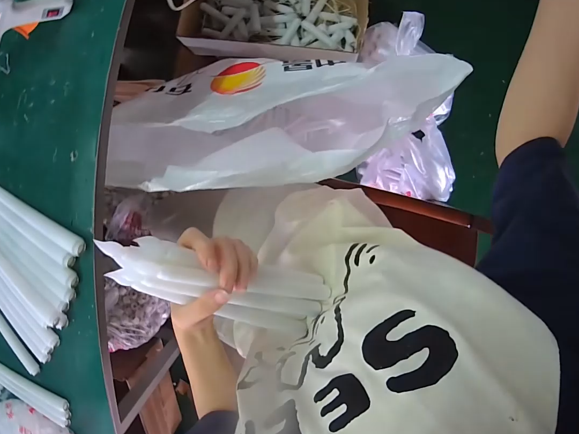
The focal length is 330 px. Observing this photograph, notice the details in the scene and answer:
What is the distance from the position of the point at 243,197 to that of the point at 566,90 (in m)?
0.49

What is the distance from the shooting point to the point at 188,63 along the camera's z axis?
63.3 centimetres

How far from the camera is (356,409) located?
0.17m

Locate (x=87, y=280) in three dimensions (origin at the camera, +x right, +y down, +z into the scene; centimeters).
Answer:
(-21.4, 6.6, 29.9)

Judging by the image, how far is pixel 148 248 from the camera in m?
0.23

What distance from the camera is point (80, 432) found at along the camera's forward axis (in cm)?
34.2

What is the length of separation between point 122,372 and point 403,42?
123.8cm

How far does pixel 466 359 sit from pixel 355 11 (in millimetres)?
710

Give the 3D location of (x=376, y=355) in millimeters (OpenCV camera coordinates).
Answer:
(56, 87, 193)

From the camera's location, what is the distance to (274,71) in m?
0.47

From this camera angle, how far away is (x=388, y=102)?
0.59 metres

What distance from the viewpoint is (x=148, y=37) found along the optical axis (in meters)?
0.80

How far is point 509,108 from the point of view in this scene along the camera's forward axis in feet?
0.80

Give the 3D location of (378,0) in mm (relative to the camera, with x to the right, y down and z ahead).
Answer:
(320, -764, 951)

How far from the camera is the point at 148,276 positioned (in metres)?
0.23
